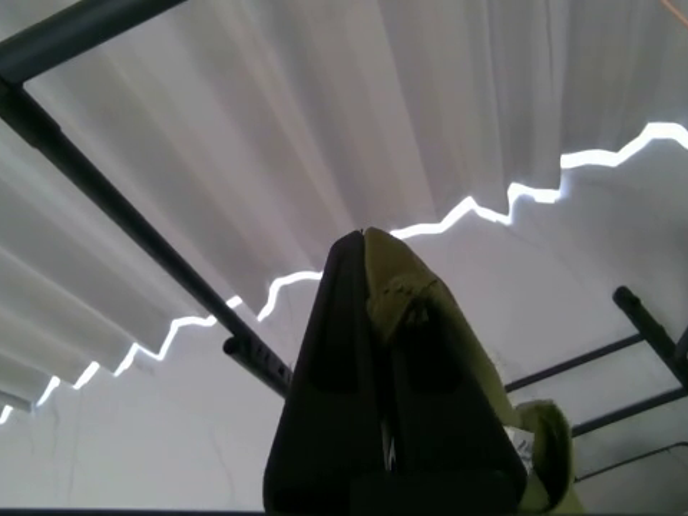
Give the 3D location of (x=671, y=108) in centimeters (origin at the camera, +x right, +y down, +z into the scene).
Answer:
(95.6, -43.8, 138.4)

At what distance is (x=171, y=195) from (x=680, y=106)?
1.453 metres

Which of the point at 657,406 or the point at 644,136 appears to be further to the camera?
the point at 644,136

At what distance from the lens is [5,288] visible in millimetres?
1201

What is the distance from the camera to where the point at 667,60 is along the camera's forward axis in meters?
1.250

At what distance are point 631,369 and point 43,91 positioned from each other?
1.403 meters

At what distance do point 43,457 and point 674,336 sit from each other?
6.050 feet

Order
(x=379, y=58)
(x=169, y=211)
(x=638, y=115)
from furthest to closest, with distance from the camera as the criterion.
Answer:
(x=638, y=115) → (x=169, y=211) → (x=379, y=58)

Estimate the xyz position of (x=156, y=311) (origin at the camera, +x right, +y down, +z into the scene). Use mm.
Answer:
(-616, 178, 1510)

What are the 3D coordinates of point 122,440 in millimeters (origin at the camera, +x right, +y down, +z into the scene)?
(-686, 568, 1407)

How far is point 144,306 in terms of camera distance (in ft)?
4.794

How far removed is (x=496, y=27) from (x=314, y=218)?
2.163ft

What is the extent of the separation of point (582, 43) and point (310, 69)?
66.2cm

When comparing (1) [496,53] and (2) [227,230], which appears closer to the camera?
(1) [496,53]

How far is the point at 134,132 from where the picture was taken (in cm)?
100.8

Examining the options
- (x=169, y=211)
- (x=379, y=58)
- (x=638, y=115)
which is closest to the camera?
(x=379, y=58)

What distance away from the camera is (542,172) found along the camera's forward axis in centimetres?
140.4

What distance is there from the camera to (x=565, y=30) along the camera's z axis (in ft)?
3.515

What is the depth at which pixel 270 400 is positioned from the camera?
1342 millimetres

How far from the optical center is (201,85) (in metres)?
0.968

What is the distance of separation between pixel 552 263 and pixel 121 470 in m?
1.398

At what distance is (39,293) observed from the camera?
4.117 feet

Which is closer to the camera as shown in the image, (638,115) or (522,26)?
(522,26)
